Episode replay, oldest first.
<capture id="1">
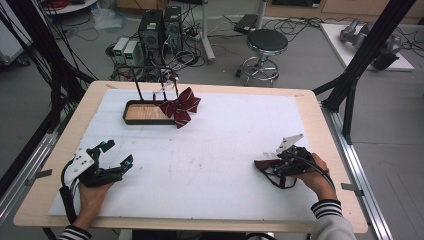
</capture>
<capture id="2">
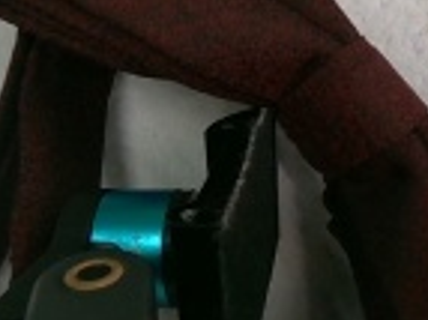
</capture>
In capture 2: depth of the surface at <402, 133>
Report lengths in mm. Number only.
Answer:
86
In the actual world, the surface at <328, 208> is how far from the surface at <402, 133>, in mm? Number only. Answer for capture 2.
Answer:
21
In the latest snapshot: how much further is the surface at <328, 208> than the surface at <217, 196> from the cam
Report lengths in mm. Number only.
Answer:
28
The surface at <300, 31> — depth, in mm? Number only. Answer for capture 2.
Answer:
87
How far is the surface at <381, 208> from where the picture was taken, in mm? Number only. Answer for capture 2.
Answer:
85
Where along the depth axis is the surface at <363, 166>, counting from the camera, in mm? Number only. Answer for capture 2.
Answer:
87
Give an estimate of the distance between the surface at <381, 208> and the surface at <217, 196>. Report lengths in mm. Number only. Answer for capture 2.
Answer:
24
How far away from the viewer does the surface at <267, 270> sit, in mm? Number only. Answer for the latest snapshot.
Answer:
88
